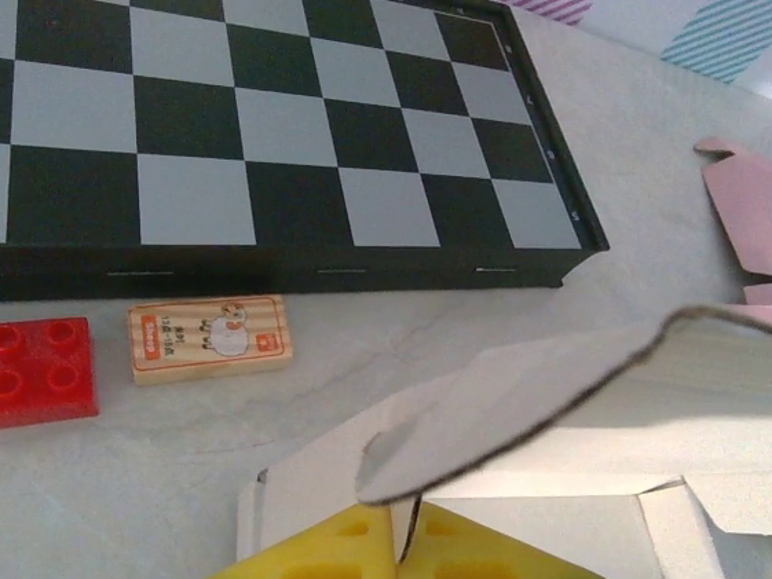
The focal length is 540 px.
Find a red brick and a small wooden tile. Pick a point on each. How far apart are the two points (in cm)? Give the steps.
Red brick: at (22, 372), depth ≈ 17.5 cm
Small wooden tile: at (211, 339), depth ≈ 20.9 cm
Gap in the image plane ≈ 5.2 cm
Depth gap = 20.9 - 17.5 = 3.4 cm
Straight-line distance = √(gap in the image plane² + depth gap²) = √(5.2² + 3.4²) = 6.2 cm
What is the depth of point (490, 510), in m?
0.21
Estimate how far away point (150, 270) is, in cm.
20.0
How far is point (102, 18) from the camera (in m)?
0.22
